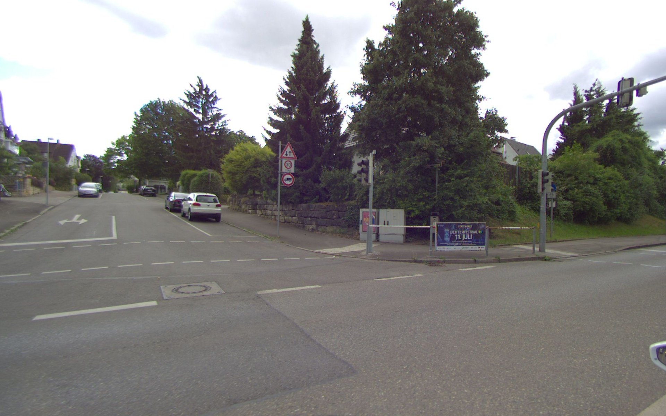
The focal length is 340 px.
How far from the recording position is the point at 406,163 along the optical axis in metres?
15.1

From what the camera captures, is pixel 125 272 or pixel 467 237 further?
pixel 467 237

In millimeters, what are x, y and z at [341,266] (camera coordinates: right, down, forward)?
(146, 1403, 8861)

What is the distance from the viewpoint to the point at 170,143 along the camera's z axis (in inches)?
2293

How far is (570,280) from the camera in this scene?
765 cm

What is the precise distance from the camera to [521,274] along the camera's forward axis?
8254 millimetres

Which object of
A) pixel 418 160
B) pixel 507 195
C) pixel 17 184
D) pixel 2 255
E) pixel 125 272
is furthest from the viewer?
pixel 17 184

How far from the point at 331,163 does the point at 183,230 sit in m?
9.88

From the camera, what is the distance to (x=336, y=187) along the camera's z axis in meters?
18.4

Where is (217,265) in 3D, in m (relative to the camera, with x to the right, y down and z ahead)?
(-2.84, 1.28, 8.20)

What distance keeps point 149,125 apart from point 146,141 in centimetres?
299

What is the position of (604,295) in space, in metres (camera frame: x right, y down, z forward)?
(4.81, 1.47, 6.10)

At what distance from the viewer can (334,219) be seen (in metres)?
17.2

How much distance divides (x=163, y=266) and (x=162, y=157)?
212 ft

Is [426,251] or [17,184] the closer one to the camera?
[426,251]

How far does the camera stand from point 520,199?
22.6m

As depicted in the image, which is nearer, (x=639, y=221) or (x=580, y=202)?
(x=580, y=202)

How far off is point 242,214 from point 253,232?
299 inches

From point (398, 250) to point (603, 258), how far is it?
6.75 metres

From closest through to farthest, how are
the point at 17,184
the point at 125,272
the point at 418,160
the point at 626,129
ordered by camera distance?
1. the point at 125,272
2. the point at 418,160
3. the point at 17,184
4. the point at 626,129

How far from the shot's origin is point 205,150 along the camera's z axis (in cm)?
5593

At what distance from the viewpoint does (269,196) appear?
21.7m

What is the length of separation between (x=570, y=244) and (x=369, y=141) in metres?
10.2
